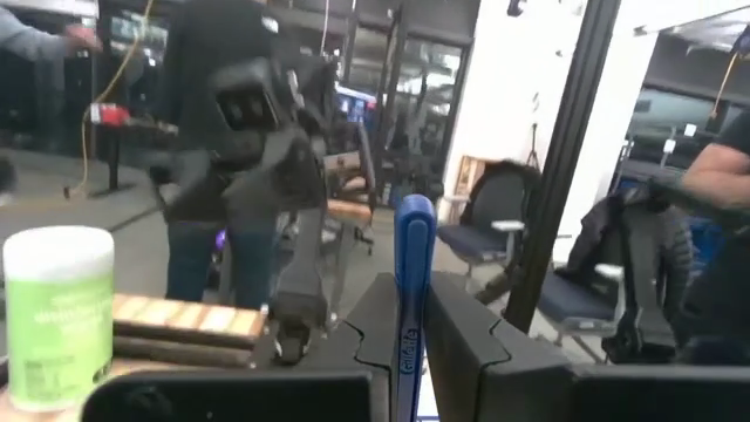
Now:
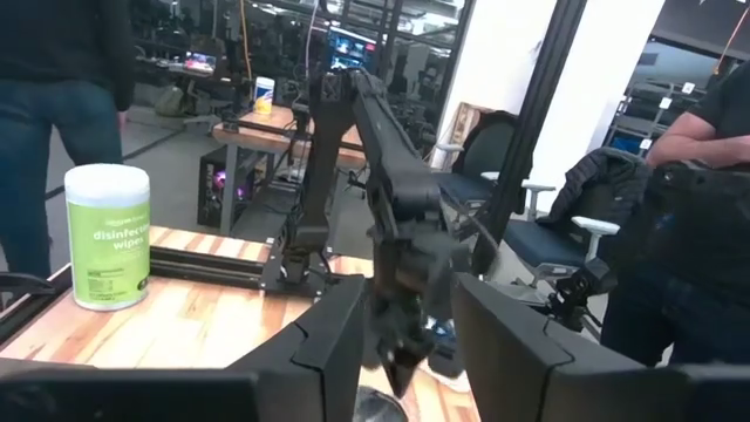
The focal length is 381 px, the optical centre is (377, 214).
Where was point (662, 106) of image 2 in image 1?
[666, 149]
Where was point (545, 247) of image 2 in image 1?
[568, 300]
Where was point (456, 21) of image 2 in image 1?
[452, 81]
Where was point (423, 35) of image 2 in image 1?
[421, 94]
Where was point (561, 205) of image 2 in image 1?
[580, 253]
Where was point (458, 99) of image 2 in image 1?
[461, 152]
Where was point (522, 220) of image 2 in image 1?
hidden
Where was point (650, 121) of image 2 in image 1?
[657, 164]
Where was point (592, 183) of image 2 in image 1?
[611, 228]
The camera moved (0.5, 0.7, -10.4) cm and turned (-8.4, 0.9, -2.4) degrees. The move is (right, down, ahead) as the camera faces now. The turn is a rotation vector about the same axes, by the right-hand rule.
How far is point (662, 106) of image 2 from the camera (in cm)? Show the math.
Match in image 1: (666, 149)
Lens distortion: small
Corrected for the turn = (666, 149) rotated by (8.4, -0.9, 2.4) degrees = (670, 103)
Disparity in x = 670 - 662 = 8 px, too small to triangulate
Depth ~ 423.7 cm
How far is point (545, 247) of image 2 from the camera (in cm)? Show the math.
Match in image 1: (568, 300)
Lens distortion: small
Corrected for the turn = (568, 300) rotated by (8.4, -0.9, 2.4) degrees = (554, 250)
Disparity in x = 554 - 545 = 9 px, too small to triangulate
Depth ~ 216.1 cm
